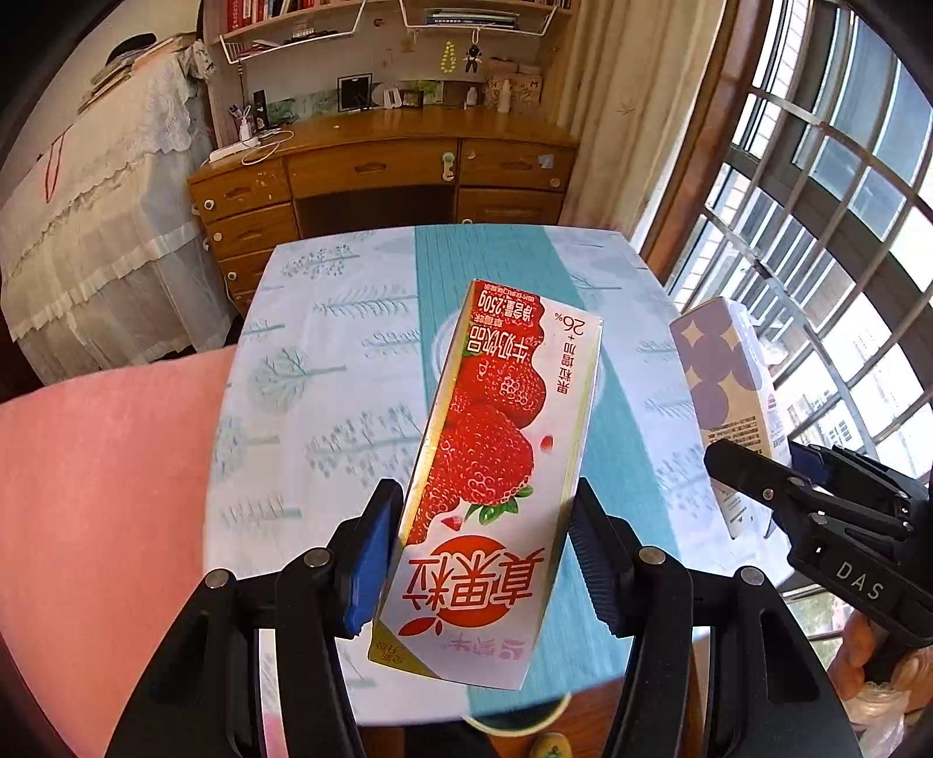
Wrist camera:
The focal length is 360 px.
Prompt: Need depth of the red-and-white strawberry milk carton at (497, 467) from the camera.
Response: 11.1 cm

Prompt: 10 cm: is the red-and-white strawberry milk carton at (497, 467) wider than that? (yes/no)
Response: No

